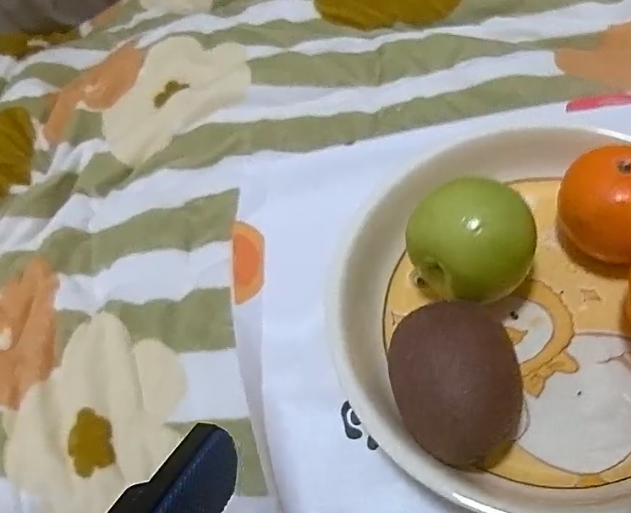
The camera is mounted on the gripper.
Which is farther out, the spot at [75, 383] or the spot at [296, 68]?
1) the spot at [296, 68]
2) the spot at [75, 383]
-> 1
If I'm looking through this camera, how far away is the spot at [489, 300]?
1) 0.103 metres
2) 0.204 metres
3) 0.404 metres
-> 2
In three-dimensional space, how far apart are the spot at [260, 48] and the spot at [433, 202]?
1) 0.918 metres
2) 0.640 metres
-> 2
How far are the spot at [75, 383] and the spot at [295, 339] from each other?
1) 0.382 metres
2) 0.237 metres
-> 1
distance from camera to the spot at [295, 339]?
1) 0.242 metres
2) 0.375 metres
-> 1
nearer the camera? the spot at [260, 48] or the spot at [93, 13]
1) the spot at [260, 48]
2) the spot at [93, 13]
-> 1
